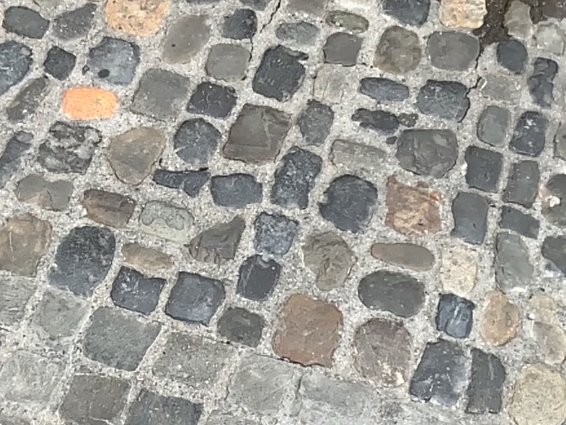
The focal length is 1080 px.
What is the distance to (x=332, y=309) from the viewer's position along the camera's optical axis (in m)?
1.69

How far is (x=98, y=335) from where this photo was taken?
162 cm

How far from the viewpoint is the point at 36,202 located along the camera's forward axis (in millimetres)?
1751

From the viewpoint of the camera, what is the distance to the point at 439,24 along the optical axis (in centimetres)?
211

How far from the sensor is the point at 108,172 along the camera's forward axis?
1802mm

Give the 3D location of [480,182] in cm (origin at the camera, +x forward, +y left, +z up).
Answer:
(187, -33, 5)

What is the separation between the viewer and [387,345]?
1661mm

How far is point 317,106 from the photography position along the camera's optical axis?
194 cm

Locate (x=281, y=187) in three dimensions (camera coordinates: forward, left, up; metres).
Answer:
(1.82, 0.00, 0.04)

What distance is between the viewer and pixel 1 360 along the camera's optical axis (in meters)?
1.57

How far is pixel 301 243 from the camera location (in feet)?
5.76
